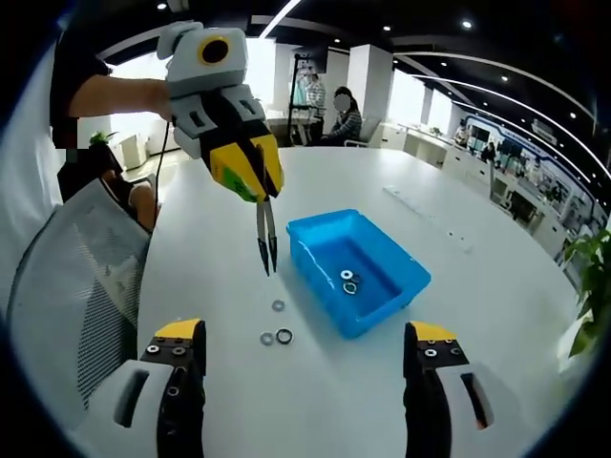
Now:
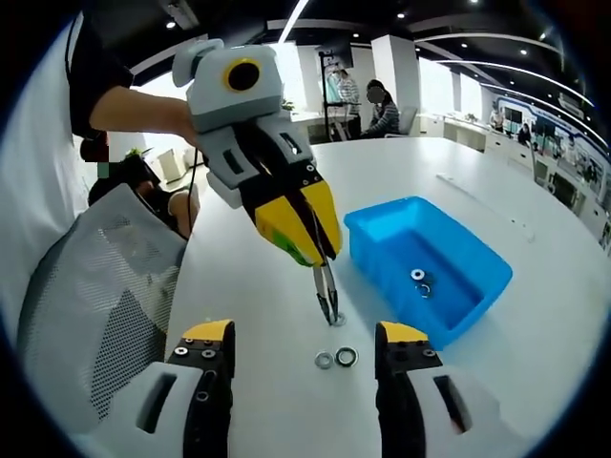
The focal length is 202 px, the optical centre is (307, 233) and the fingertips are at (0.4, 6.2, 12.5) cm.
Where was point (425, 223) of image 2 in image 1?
[358, 233]
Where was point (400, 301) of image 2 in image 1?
[328, 295]
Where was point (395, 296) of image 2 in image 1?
[324, 290]
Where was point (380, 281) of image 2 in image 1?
[312, 278]
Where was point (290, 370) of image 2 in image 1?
[241, 346]
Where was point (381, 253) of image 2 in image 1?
[316, 255]
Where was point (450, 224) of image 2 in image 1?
[378, 235]
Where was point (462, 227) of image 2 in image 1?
[388, 238]
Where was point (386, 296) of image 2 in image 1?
[316, 290]
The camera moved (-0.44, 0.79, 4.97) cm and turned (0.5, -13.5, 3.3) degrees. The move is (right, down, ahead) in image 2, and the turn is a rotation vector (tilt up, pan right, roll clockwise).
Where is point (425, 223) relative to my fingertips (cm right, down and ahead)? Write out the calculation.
In image 1: (358, 233)
Lens distortion: too large to triangulate
Estimated depth ≈ 23.5 cm
Right of the camera ≈ 15.6 cm
Down from the camera ≈ -1.3 cm
Offset = (right, down, depth) - fingertips = (15.6, -1.3, 23.5) - (0.4, 6.2, 12.5) = (15.2, -7.5, 11.0) cm
Would the fingertips close on that exact spot? no
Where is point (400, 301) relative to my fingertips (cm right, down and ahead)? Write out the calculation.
In image 1: (328, 295)
Lens distortion: too large to triangulate
Estimated depth ≈ 15.1 cm
Right of the camera ≈ 7.9 cm
Down from the camera ≈ 5.8 cm
Offset = (right, down, depth) - fingertips = (7.9, 5.8, 15.1) - (0.4, 6.2, 12.5) = (7.5, -0.4, 2.6) cm
Would the fingertips close on that exact spot? no
